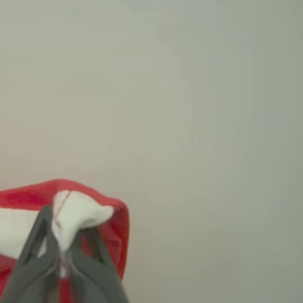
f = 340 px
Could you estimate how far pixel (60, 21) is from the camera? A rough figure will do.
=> 21 cm
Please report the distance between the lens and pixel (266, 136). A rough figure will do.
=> 23 cm
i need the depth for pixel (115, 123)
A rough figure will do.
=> 23 cm
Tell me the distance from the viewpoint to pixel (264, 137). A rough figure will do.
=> 23 cm
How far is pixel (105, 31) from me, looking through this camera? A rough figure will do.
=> 21 cm
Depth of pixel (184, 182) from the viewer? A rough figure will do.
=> 24 cm
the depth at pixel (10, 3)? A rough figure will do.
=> 21 cm
